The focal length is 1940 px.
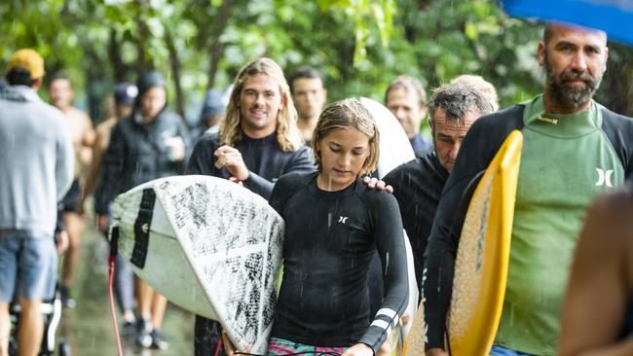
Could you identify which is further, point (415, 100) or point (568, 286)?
point (415, 100)

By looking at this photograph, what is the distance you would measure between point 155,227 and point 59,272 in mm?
17313

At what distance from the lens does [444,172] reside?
8.40 meters

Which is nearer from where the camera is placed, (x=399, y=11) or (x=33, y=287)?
(x=33, y=287)

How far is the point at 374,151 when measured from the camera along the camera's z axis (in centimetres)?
788

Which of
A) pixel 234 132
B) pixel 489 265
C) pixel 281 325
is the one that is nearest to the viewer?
pixel 489 265

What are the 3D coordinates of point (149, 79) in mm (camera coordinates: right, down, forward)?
(-1502, -889, 17470)

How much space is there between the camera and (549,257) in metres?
6.08

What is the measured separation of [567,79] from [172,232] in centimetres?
203

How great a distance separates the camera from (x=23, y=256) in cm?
1248

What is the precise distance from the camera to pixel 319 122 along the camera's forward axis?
788 cm

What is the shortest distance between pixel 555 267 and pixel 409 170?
2.55 meters

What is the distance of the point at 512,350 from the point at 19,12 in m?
13.9

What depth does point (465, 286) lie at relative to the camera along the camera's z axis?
6.10m

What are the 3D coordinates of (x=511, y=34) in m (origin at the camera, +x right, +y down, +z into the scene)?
(1.83, -1.35, 18.24)

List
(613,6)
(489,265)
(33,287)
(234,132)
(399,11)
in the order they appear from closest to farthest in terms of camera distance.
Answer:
(613,6) < (489,265) < (234,132) < (33,287) < (399,11)

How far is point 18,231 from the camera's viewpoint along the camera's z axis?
41.0ft

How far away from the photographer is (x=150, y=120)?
1734 centimetres

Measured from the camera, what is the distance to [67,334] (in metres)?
17.5

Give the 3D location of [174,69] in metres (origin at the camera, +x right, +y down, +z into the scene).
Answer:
(-1.55, -1.19, 21.25)

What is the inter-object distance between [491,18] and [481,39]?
38 cm

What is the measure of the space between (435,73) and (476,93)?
35.2 feet

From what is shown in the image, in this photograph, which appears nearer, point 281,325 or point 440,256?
point 440,256
